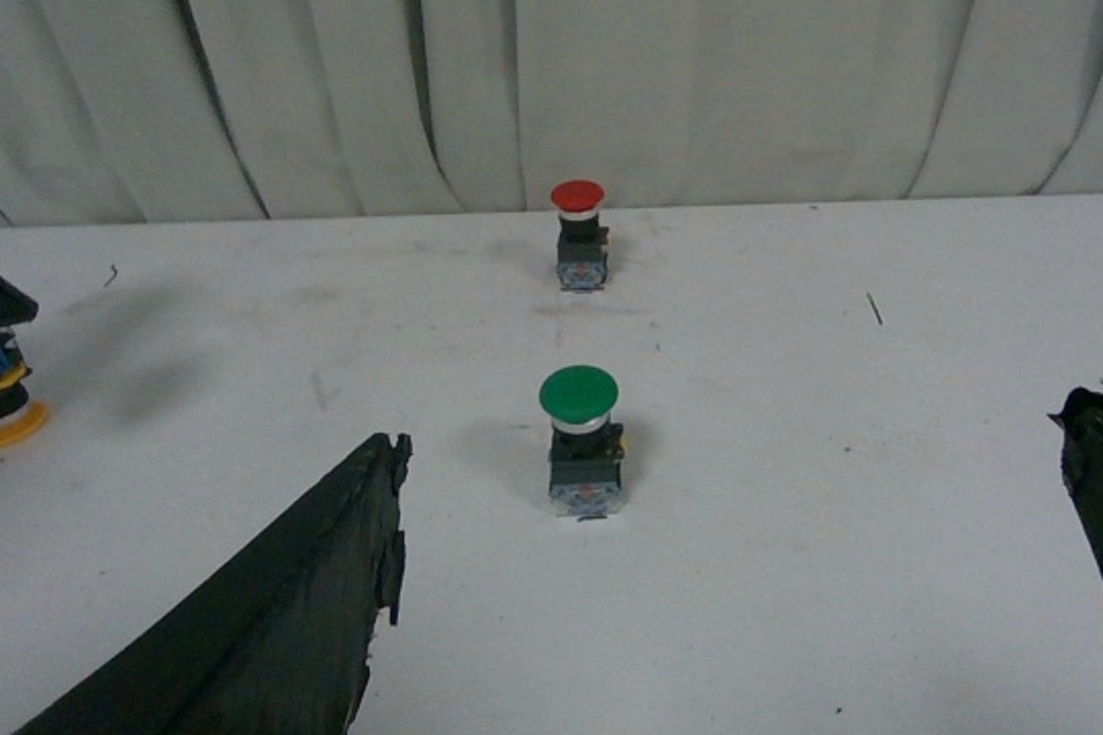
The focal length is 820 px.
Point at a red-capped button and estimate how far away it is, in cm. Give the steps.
Pixel: (577, 194)
Opposite edges: (552, 196), (603, 196)
Span in the image = 603 - 552 = 51 px
Actual span ≈ 3.6 cm
Distance = focal length * actual span / span in the image = 820 * 3.6 / 51 = 57.9 cm
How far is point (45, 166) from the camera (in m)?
0.68
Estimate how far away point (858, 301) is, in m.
0.59
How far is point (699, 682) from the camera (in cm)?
34.8
